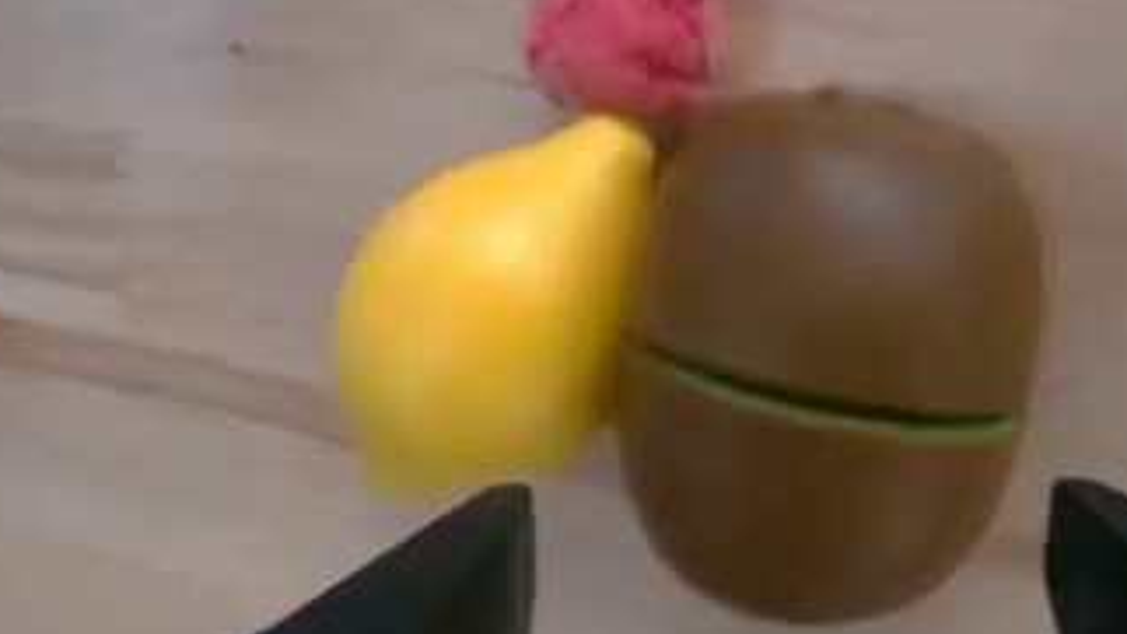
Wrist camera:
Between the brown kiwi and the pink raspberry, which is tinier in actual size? The pink raspberry
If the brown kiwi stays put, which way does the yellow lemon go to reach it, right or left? Right
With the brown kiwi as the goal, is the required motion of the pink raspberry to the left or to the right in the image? Right
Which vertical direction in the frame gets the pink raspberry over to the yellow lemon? Down
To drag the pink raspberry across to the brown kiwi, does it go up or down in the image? Down
